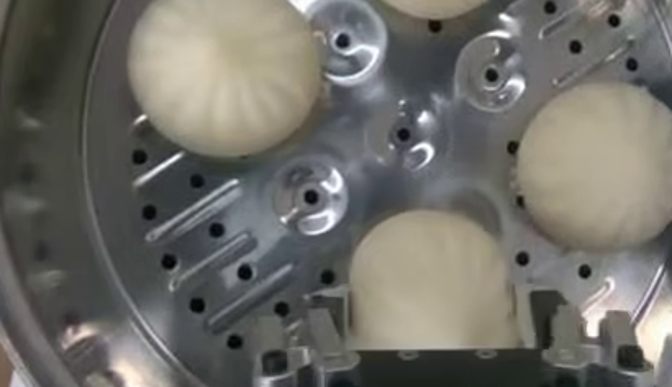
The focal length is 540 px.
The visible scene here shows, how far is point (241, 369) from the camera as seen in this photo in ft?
0.820

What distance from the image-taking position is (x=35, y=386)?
0.590ft

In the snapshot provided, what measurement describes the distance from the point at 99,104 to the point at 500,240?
188mm

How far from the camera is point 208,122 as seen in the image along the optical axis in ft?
0.713

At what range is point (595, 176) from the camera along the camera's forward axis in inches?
7.95

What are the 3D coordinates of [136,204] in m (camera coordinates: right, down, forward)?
(-0.087, 0.004, 0.254)

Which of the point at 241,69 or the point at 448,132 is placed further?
the point at 448,132

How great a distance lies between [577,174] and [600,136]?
0.019 metres

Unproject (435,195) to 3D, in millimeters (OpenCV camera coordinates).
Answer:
(46, 1, 246)

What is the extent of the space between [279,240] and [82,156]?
0.090 meters

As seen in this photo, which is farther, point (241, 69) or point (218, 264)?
point (218, 264)

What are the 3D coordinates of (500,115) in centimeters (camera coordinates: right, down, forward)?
(7.7, -3.6, 24.3)

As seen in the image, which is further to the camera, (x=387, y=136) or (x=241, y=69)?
(x=387, y=136)

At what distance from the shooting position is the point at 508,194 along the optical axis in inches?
9.53

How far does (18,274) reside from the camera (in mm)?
189

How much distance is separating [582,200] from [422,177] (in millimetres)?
73

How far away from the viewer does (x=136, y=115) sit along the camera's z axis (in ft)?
0.833

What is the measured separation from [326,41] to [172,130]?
7.9 cm

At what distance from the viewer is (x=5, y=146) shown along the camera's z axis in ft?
0.653

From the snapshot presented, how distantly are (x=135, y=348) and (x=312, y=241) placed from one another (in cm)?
8.5

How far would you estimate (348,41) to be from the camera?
249mm
